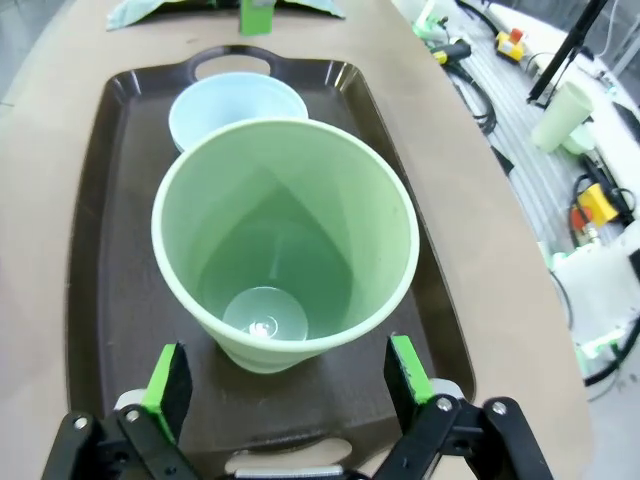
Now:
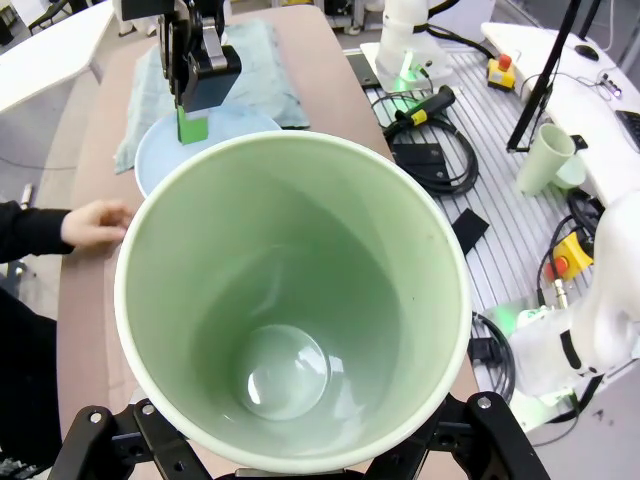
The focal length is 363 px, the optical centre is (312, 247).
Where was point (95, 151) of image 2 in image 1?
[84, 14]
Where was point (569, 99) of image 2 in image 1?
[573, 80]
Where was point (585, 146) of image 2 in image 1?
[592, 120]
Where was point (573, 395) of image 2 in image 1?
[614, 345]
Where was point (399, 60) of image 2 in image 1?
[418, 7]
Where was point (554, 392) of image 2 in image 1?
[598, 339]
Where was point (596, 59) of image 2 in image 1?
[592, 59]
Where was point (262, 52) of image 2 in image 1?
out of view
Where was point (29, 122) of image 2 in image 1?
out of view
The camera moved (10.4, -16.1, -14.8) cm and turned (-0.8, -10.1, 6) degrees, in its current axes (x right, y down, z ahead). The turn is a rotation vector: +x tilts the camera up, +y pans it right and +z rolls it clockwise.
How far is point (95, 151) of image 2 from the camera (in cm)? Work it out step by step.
In image 1: (84, 14)
Lens distortion: too large to triangulate
Depth ≈ 63.3 cm
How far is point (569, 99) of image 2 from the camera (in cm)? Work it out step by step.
In image 1: (573, 80)
Lens distortion: too large to triangulate
Depth ≈ 78.1 cm
